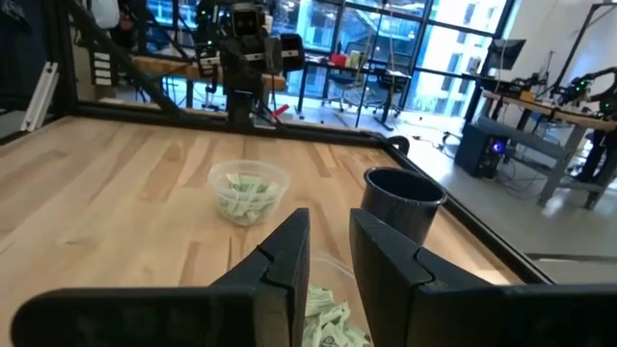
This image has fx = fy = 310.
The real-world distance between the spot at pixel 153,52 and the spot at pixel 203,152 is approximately 4.9 feet.
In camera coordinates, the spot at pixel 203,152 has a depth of 2.0 feet.
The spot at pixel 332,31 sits 14.2 feet from the camera.
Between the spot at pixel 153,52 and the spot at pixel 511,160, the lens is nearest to the spot at pixel 153,52.
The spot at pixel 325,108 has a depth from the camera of 15.3 feet.
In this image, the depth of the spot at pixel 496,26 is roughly 14.6 feet.
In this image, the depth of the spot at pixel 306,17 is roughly 14.0 feet.
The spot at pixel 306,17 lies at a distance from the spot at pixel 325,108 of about 4.1 feet.
